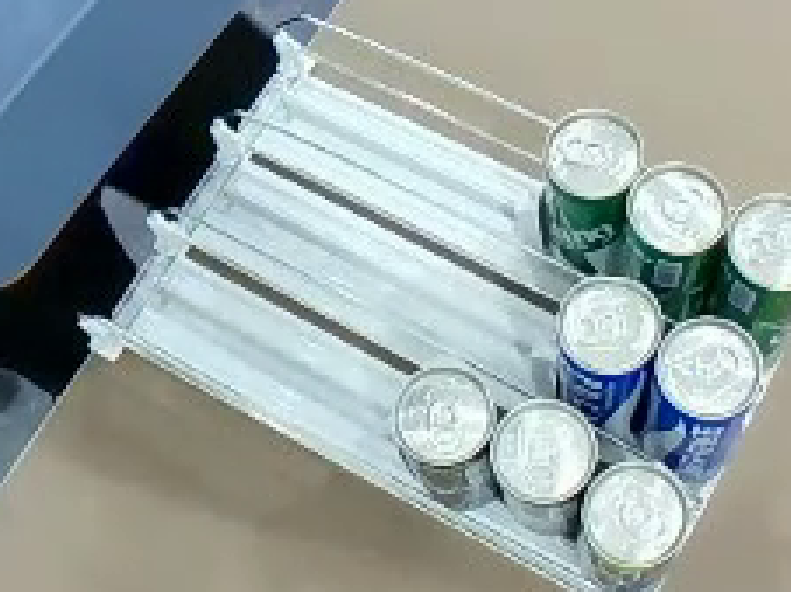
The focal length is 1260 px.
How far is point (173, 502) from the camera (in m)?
0.758
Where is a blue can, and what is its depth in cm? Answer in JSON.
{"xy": [701, 401], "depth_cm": 58.0}
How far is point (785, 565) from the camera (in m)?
0.687
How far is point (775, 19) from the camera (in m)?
0.788
